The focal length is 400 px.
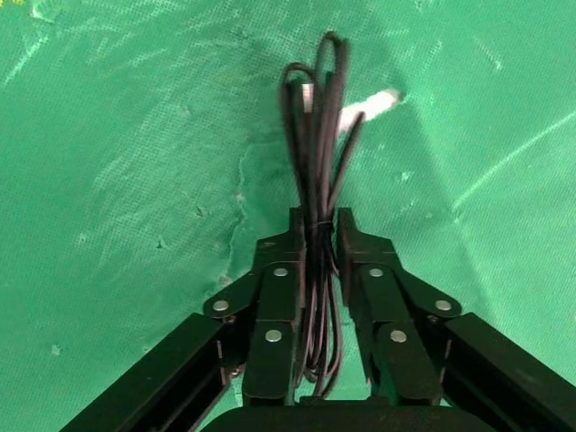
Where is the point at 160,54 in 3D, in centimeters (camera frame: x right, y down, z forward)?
(-5.0, -6.4, 15.8)

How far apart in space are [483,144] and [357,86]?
0.204 ft

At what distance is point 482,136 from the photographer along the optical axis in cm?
17.4

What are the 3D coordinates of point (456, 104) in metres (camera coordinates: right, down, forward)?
(0.073, -0.048, 0.170)

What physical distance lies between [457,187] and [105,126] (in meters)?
0.150

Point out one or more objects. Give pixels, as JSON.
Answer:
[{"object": "wire", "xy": [319, 134]}]

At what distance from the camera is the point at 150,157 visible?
16.1cm

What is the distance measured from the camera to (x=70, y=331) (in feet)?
0.533

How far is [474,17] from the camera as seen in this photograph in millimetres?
168

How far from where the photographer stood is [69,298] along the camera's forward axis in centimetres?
16.3

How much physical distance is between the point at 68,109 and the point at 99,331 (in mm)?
90

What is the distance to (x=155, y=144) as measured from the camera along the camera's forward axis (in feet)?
0.527

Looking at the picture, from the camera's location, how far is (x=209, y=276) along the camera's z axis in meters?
0.167

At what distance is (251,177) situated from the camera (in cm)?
16.6

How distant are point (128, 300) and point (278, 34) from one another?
12.5cm
